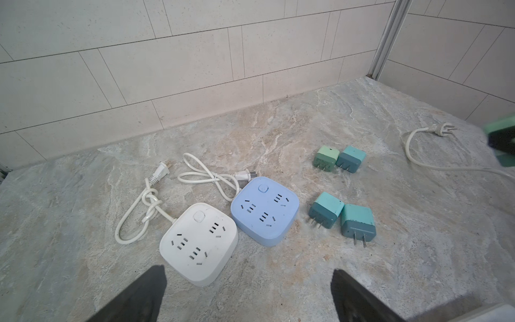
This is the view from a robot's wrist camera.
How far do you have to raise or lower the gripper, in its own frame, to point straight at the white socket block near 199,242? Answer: down by 11.8 centimetres
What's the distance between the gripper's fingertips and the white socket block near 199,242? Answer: 19.0 centimetres
